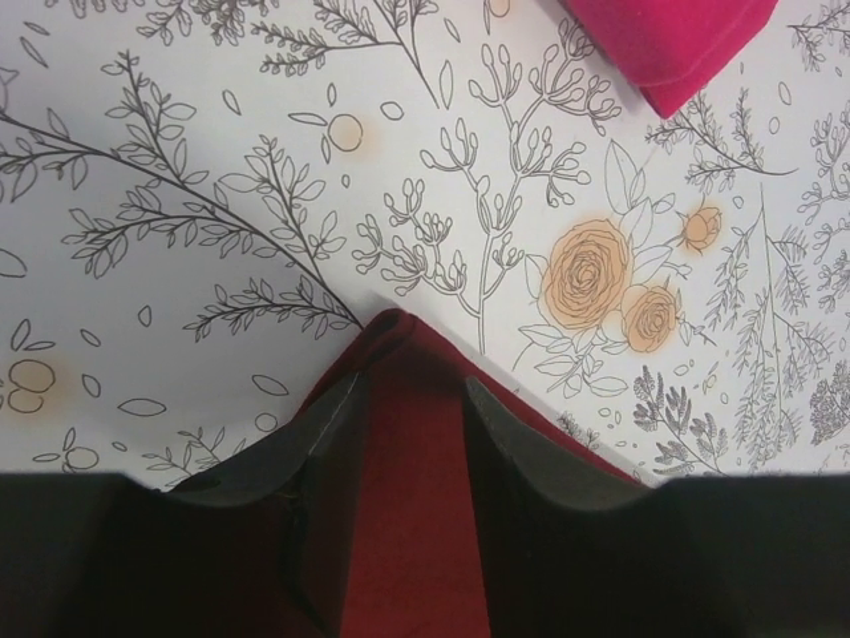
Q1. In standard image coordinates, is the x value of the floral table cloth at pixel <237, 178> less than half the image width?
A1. Yes

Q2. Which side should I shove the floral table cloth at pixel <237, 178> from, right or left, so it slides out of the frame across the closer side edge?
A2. Right

